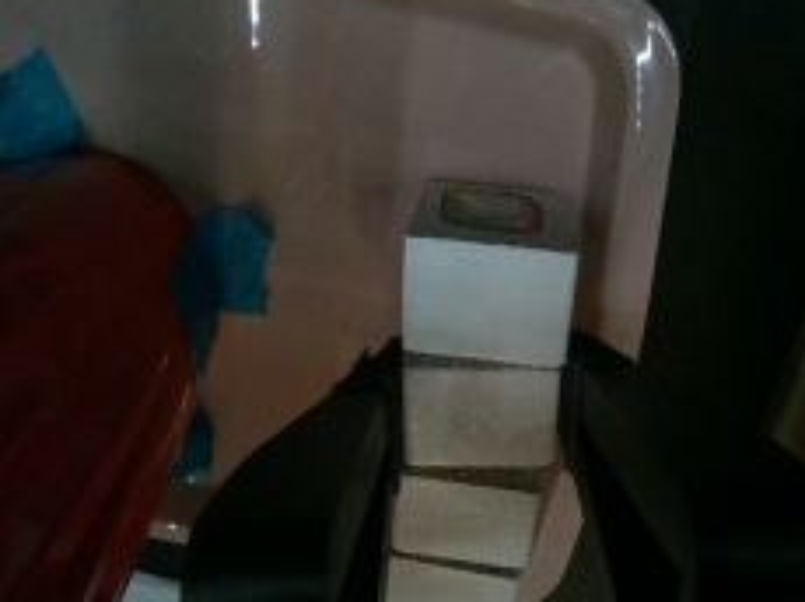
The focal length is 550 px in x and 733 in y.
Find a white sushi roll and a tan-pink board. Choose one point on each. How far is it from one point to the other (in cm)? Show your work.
White sushi roll: pixel (491, 285), depth ≈ 11.9 cm
Tan-pink board: pixel (386, 22), depth ≈ 13.7 cm
Offset across the image ≈ 5.5 cm
Depth offset = 13.7 - 11.9 = 1.8 cm
Distance = sqrt(offset across the image^2 + depth offset^2) = sqrt(5.5^2 + 1.8^2) = 5.8 cm
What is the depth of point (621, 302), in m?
0.151
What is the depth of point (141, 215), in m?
0.136
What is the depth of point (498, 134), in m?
0.143
